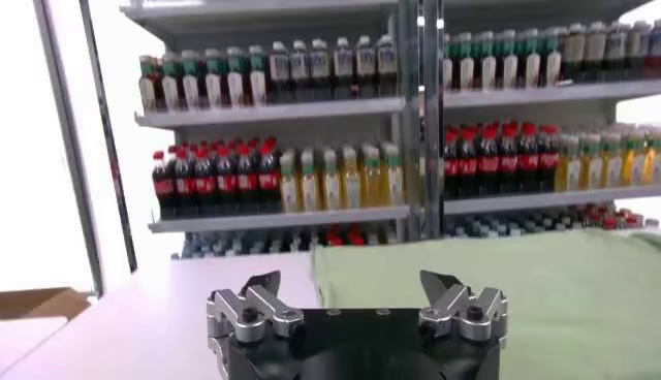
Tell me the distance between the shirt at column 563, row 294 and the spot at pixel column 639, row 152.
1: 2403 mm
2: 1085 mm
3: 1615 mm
2
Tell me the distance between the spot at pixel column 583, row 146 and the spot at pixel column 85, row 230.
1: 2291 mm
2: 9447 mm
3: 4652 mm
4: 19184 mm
1
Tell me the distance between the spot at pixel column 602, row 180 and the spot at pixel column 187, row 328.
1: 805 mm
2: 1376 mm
2
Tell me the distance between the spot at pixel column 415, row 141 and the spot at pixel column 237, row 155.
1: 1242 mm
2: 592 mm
2
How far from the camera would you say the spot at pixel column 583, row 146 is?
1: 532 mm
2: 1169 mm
2
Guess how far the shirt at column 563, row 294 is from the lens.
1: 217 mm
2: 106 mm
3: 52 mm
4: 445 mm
4
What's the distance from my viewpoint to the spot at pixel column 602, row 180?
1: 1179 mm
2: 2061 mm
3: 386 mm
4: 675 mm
1
